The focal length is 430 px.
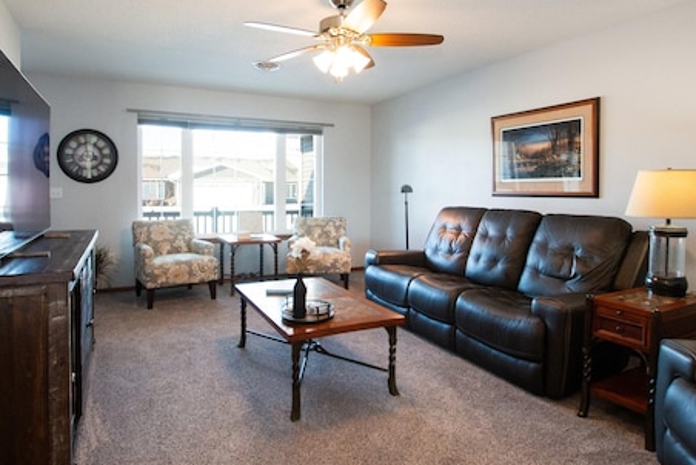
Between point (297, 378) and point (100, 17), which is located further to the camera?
point (100, 17)

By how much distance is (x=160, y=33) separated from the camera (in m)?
3.13

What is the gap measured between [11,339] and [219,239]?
3406 millimetres

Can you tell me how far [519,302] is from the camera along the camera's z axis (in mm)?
3000

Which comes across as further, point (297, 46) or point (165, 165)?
point (165, 165)

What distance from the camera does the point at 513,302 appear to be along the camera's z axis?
2976mm

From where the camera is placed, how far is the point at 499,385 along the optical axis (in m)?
2.76

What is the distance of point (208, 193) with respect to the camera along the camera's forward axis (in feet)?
17.7

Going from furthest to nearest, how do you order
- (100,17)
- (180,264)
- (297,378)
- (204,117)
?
(204,117) → (180,264) → (100,17) → (297,378)

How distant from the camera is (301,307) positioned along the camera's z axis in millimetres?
2449

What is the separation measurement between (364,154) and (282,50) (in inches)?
110

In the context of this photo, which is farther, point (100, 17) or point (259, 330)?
point (259, 330)

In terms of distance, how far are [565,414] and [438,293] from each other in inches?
43.0

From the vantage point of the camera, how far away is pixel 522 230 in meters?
3.48

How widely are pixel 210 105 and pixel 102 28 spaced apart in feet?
6.90

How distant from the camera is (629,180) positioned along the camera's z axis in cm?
316

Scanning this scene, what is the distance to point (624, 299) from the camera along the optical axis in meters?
2.33

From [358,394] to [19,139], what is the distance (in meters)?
2.24

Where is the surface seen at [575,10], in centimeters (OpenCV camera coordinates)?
(150, -148, 282)

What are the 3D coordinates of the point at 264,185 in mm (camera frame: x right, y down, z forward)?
(-1148, -650, 5765)

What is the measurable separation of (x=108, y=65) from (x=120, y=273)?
2.28m

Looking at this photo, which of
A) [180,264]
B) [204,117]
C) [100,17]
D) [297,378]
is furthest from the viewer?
[204,117]

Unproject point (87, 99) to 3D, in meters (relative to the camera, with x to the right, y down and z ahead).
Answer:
(-2.87, -1.47, 4.52)
